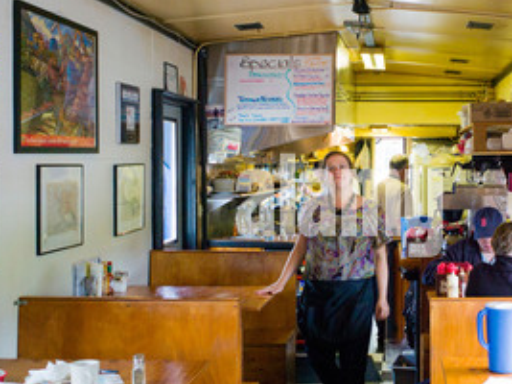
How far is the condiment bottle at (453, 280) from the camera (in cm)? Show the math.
Opposite edges: (452, 263), (452, 298)
True span ≈ 19.9 cm
Span in pixels = 298 - 263 = 35 px
Focal length ≈ 800 px
Depth = focal length × true span / span in pixels = 800 × 19.9 / 35 = 454.9 cm
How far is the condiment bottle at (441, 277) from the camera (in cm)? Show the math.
Opposite edges: (442, 261), (440, 296)
True span ≈ 21.2 cm
Span in pixels = √((442 - 440)² + (296 - 261)²) = 35 px
Depth = focal length × true span / span in pixels = 800 × 21.2 / 35 = 484.6 cm
